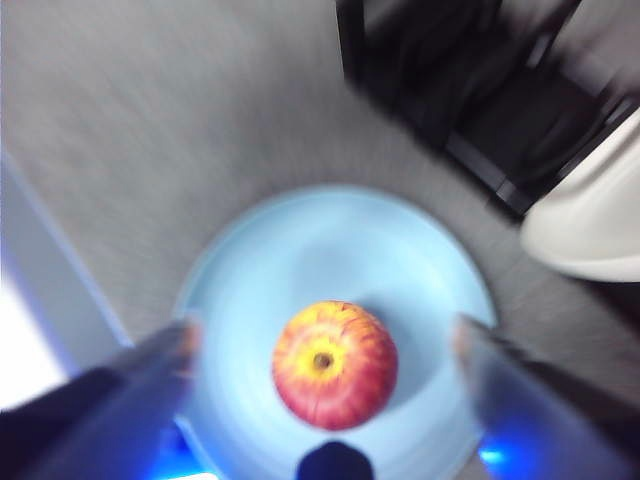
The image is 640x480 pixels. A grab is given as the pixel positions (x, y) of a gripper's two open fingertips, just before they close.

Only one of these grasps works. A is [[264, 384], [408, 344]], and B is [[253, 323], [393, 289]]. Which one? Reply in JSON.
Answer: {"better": "A", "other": "slips"}

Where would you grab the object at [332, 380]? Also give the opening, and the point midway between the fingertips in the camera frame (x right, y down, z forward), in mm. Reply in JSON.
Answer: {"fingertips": [[314, 448], [355, 290]], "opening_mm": 89, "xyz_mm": [5, 72, 257]}

